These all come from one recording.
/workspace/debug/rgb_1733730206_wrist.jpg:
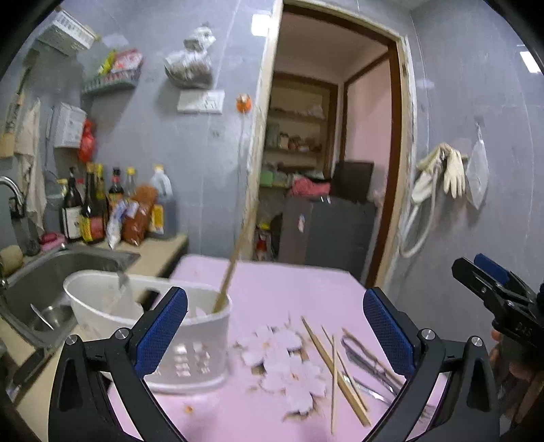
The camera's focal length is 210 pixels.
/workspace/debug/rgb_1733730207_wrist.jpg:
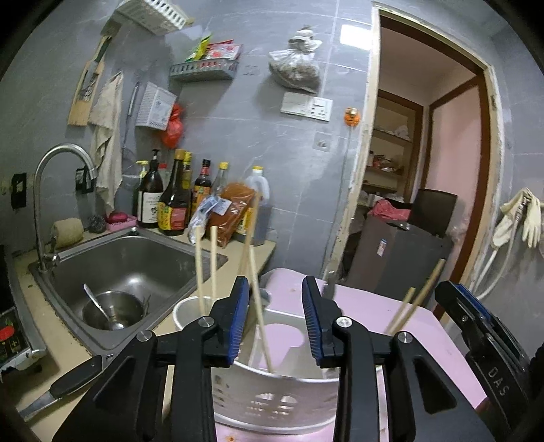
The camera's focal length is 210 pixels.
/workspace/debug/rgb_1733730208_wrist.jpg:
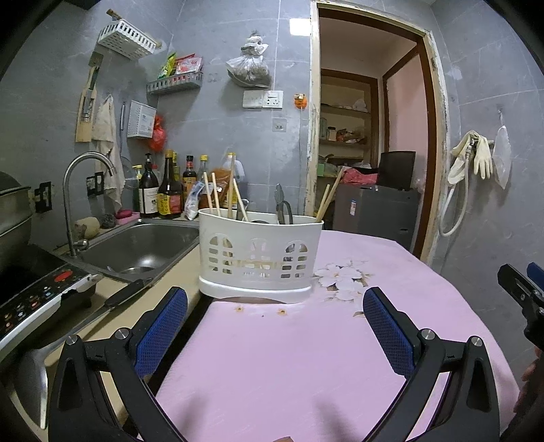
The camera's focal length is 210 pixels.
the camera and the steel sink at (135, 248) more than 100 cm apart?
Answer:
No
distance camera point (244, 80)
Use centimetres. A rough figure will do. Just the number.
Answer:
69
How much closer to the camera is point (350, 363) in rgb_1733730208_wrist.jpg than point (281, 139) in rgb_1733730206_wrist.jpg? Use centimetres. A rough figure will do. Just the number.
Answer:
174
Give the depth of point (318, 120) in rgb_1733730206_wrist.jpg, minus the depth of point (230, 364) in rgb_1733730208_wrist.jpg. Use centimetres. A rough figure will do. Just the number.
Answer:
171
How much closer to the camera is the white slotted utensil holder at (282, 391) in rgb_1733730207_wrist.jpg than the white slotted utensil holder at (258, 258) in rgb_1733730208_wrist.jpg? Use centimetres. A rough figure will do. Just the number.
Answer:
17
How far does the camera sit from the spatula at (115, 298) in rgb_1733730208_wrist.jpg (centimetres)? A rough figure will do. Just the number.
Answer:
23
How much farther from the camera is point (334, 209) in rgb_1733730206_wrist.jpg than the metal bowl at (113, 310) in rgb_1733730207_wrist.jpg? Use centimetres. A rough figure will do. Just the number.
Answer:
81
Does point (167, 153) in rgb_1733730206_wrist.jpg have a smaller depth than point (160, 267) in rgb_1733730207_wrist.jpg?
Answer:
No
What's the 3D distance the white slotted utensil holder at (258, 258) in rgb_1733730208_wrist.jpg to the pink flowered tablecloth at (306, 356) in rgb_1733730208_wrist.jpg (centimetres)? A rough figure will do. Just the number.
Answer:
15
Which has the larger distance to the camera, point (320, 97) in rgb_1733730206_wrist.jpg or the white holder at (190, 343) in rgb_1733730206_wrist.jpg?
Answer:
point (320, 97) in rgb_1733730206_wrist.jpg
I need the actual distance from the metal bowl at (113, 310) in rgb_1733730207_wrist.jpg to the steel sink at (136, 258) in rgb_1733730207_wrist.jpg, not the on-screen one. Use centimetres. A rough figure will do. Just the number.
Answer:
19
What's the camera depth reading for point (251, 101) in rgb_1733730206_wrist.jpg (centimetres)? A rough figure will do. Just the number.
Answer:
66
